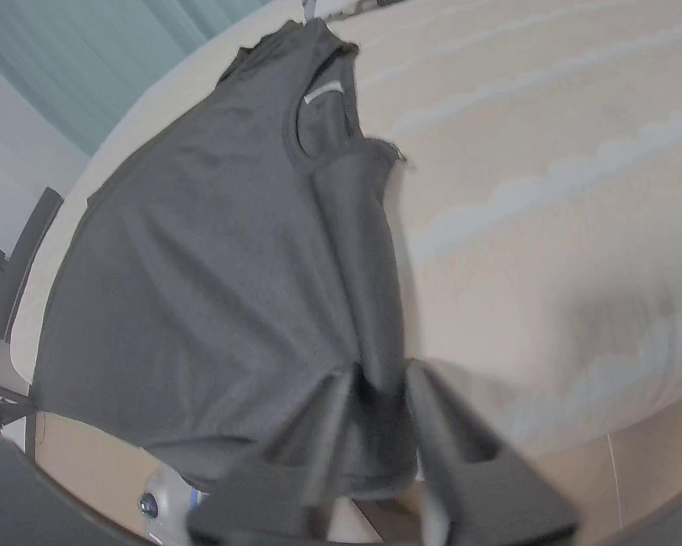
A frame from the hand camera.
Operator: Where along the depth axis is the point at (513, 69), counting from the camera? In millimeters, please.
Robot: 120 millimeters
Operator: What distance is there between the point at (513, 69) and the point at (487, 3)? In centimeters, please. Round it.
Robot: 14 centimeters
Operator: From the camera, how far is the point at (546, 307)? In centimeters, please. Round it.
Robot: 8 centimeters
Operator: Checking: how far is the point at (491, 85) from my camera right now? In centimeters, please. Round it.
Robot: 12 centimeters
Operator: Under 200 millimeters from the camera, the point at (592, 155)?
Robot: yes
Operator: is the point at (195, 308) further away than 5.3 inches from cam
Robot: yes
